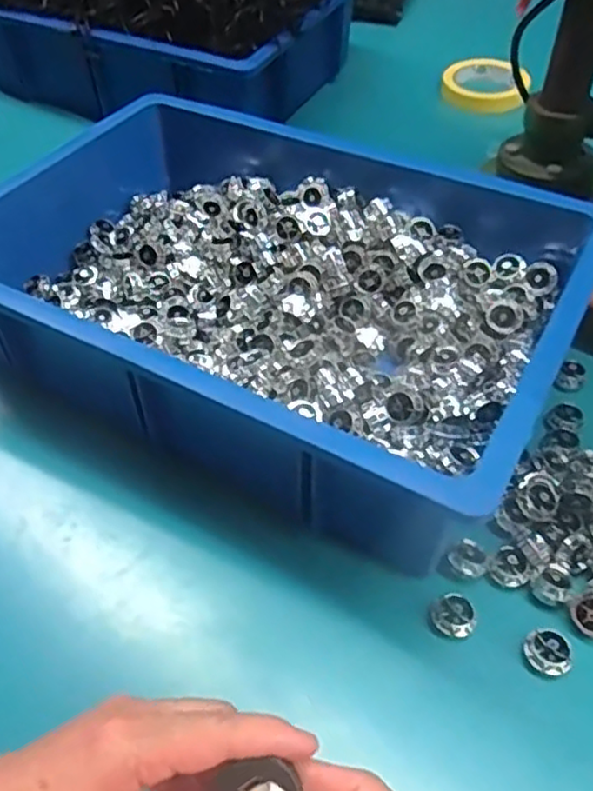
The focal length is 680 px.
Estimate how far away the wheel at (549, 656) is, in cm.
37.7
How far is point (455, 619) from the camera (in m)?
0.389
